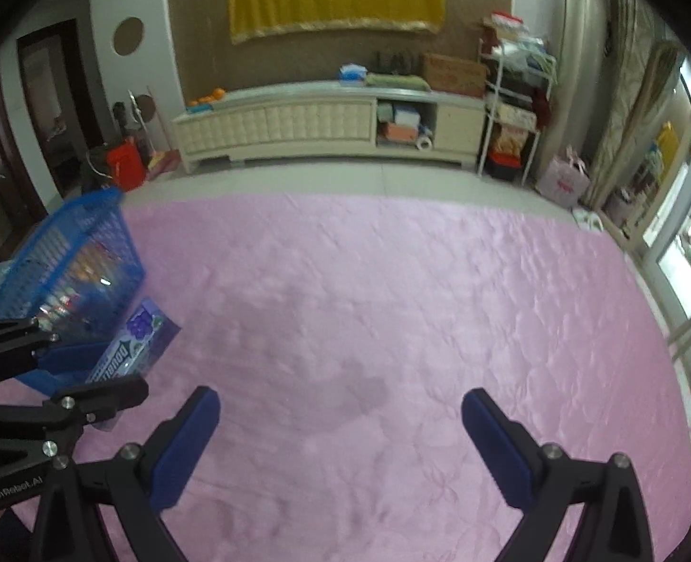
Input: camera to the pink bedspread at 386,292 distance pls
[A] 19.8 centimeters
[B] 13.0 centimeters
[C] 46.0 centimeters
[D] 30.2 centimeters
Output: [D] 30.2 centimeters
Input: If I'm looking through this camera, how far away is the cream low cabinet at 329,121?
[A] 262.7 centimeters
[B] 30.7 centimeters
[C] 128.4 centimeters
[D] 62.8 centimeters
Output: [C] 128.4 centimeters
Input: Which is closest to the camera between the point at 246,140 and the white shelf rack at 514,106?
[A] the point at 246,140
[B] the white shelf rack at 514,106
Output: [B] the white shelf rack at 514,106
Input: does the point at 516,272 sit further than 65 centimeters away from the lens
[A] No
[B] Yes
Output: [A] No
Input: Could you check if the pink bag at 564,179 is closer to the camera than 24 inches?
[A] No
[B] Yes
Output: [A] No
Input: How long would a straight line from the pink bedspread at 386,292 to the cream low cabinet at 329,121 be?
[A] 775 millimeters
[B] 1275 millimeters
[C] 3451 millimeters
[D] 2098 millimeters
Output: [B] 1275 millimeters
